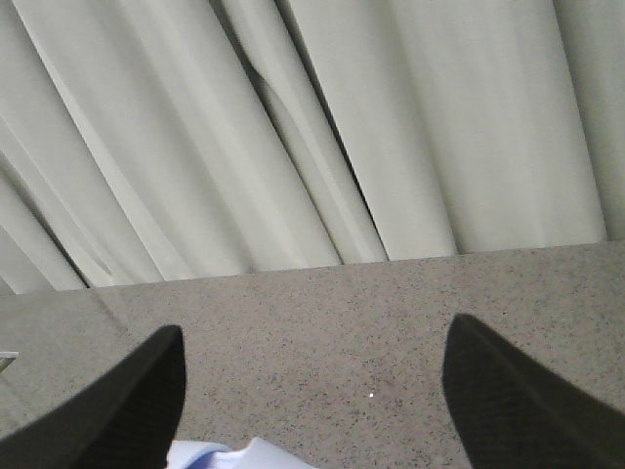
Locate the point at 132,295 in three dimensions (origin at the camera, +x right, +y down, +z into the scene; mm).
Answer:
(-342, 132, 893)

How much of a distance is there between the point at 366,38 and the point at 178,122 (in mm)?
320

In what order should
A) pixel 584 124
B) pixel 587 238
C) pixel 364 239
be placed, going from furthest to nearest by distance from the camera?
pixel 364 239 → pixel 587 238 → pixel 584 124

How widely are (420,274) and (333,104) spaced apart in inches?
9.49

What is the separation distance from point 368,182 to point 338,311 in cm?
17.1

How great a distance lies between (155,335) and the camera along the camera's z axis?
0.344 ft

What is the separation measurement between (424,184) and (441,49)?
15.7 centimetres

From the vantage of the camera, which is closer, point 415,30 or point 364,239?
point 415,30

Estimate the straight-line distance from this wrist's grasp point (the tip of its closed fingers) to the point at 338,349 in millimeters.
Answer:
455

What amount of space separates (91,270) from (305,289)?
51.7 centimetres

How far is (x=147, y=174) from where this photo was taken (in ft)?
2.406

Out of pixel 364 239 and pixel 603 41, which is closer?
pixel 603 41

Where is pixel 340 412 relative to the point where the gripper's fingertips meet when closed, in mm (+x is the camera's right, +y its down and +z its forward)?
(23, 156, 361)

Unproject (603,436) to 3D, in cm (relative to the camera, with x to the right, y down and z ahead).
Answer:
(3.9, 2.9, 6.5)

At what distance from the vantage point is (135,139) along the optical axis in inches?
27.72

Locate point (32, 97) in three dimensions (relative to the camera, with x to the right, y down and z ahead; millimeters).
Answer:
(-431, -193, 733)

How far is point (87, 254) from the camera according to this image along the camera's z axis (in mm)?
943

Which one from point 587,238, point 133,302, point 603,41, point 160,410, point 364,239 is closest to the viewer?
point 160,410

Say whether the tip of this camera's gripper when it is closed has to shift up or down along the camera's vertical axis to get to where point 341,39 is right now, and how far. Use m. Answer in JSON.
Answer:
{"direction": "up", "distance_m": 0.233}

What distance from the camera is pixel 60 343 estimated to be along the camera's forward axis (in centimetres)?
84.2

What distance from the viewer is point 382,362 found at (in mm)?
514

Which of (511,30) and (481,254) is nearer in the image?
(511,30)

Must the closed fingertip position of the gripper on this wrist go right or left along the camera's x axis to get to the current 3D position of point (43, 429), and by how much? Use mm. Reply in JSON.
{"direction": "left", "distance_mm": 42}

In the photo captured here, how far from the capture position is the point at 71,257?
97.1 cm

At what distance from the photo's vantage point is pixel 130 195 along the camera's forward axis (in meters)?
0.771

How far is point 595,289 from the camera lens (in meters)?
0.488

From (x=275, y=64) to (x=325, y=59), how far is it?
6.8 centimetres
